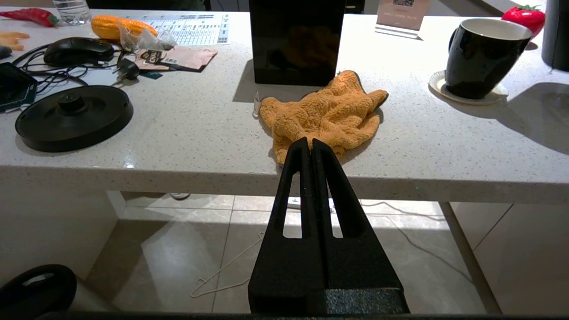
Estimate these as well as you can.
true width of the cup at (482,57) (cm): 9.7
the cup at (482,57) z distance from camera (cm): 41.1
